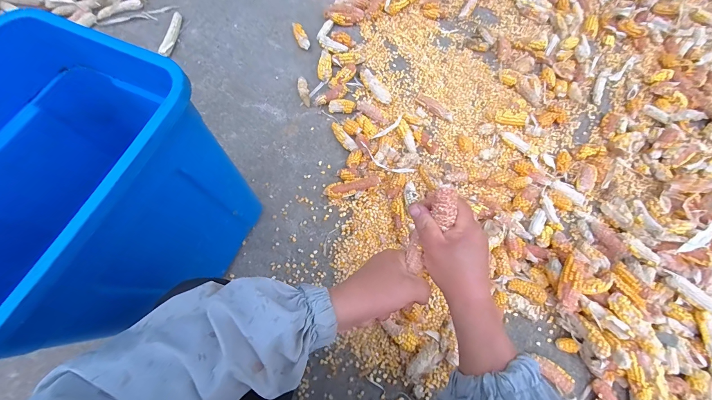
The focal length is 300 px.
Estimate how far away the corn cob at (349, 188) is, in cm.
74.7
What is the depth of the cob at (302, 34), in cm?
92.8
